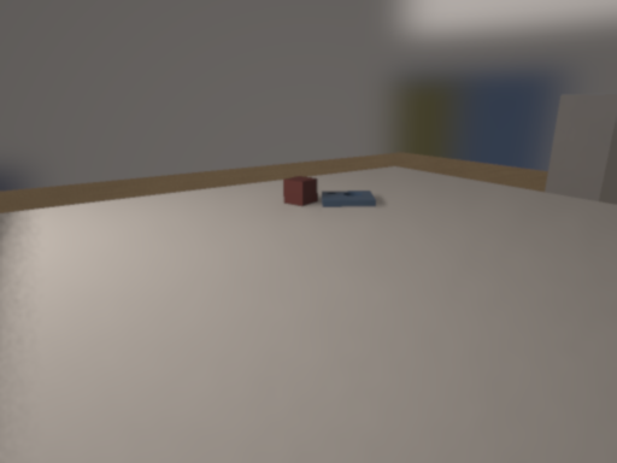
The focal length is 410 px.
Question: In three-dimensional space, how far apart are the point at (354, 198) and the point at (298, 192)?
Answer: 9cm.

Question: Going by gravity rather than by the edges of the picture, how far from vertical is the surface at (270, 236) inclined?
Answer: 90 degrees.

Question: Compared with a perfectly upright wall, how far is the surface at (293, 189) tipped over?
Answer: 0 degrees.

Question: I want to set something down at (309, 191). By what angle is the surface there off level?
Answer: 90 degrees.

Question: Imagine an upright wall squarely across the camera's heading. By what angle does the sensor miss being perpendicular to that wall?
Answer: 72 degrees.

